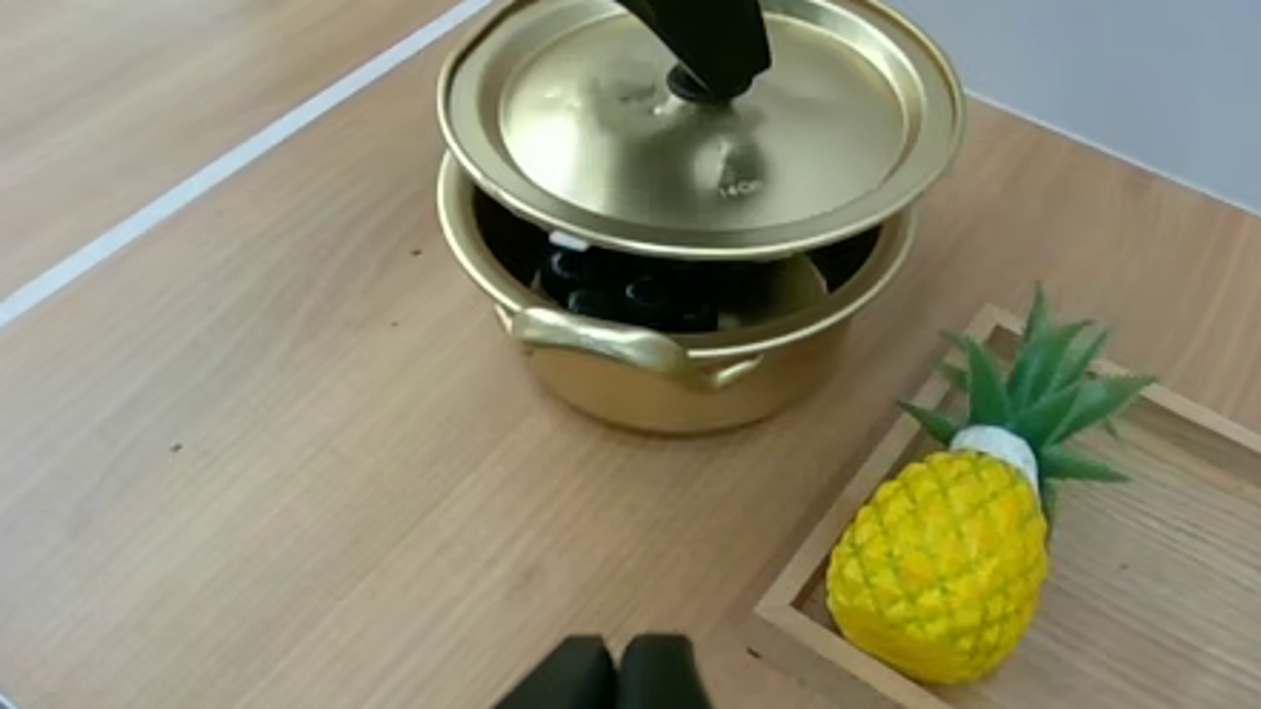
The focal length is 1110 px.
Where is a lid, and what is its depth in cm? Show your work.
Position in the image: (564, 127)
Opposite edges: (441, 112), (962, 112)
Apparent span = 962 − 441 = 521 px
Physical span ≈ 16.9 cm
Depth = focal length × physical span / apparent span = 1110 × 16.9 / 521 = 36.0 cm
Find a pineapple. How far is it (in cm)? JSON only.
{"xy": [942, 564], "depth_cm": 29.8}
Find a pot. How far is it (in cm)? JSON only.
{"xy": [719, 393], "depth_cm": 37.2}
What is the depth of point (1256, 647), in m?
0.35
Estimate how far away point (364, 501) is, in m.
0.38
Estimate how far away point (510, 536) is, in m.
0.37
